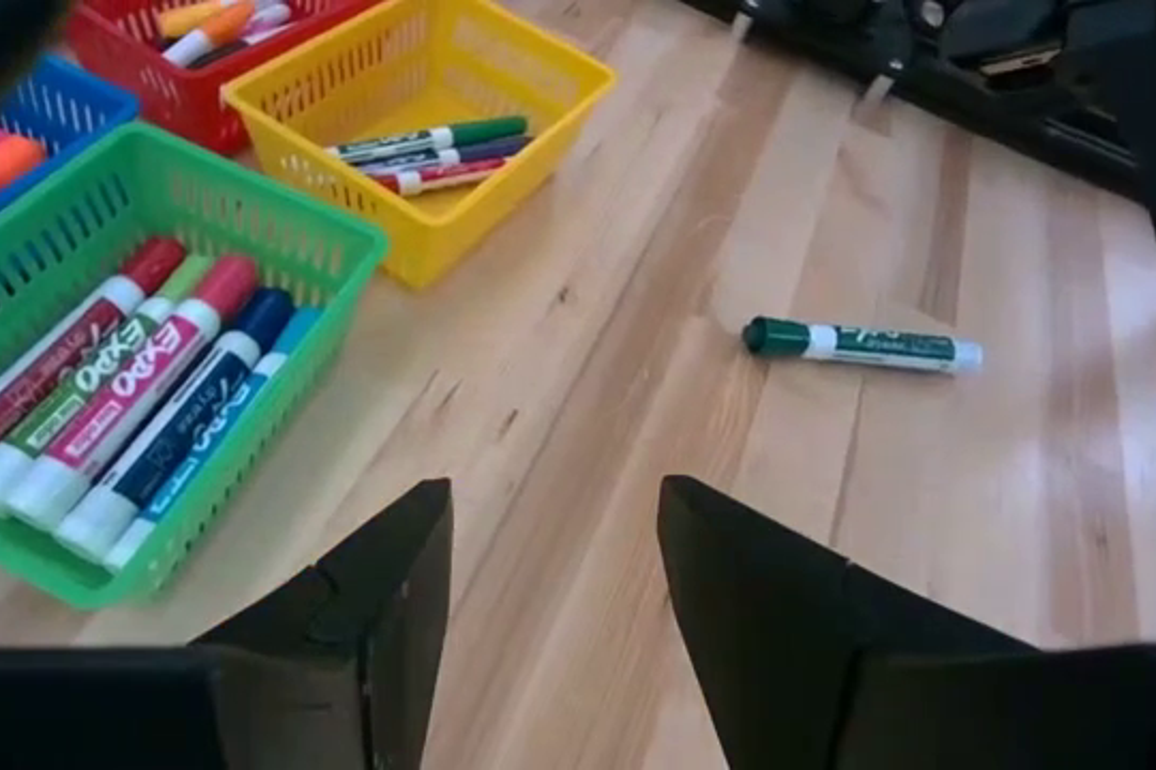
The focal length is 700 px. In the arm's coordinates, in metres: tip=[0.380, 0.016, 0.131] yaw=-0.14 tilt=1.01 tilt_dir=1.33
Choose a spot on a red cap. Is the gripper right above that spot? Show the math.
Red cap: pixel (159, 255)
Where the gripper would land: (465, 715)
Offset right in the image ≈ -0.130 m
Offset up in the image ≈ 0.157 m
Image right, in the arm's axes = (cos(yaw), sin(yaw)) = (cos(-0.14), sin(-0.14)) = (0.990, -0.140)
Image up, in the arm's axes = (-sin(yaw), cos(yaw)) = (0.140, 0.990)
Move = offset right × image right + offset up × image up = -0.130 × (0.990, -0.140) + 0.157 × (0.140, 0.990) = (-0.107, 0.174) m
Target = tip + move = (0.380, 0.016) + (-0.107, 0.174) = (0.273, 0.190) m
Length of the move = √((-0.107)² + 0.174²) = 0.204 m
Lined up (within 0.02 m)? 0.204 ≥ 0.02, so no
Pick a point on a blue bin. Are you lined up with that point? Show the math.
Blue bin: pixel (63, 108)
Where the gripper would land: (465, 715)
Offset right in the image ≈ -0.176 m
Offset up in the image ≈ 0.208 m
Image right, in the arm's axes = (cos(yaw), sin(yaw)) = (cos(-0.14), sin(-0.14)) = (0.990, -0.140)
Image up, in the arm's axes = (-sin(yaw), cos(yaw)) = (0.140, 0.990)
Move = offset right × image right + offset up × image up = -0.176 × (0.990, -0.140) + 0.208 × (0.140, 0.990) = (-0.145, 0.231) m
Target = tip + move = (0.380, 0.016) + (-0.145, 0.231) = (0.235, 0.247) m
Length of the move = √((-0.145)² + 0.231²) = 0.273 m
Lined up (within 0.02 m)? 0.273 ≥ 0.02, so no
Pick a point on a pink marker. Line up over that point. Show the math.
Pink marker: pixel (82, 450)
Where the gripper would land: (465, 715)
Offset right in the image ≈ -0.130 m
Offset up in the image ≈ 0.068 m
Image right, in the arm's axes = (cos(yaw), sin(yaw)) = (cos(-0.14), sin(-0.14)) = (0.990, -0.140)
Image up, in the arm's axes = (-sin(yaw), cos(yaw)) = (0.140, 0.990)
Move = offset right × image right + offset up × image up = -0.130 × (0.990, -0.140) + 0.068 × (0.140, 0.990) = (-0.119, 0.086) m
Target = tip + move = (0.380, 0.016) + (-0.119, 0.086) = (0.261, 0.102) m
Length of the move = √((-0.119)² + 0.086²) = 0.147 m
Lined up before moving (within 0.02 m)? 0.147 ≥ 0.02, so no
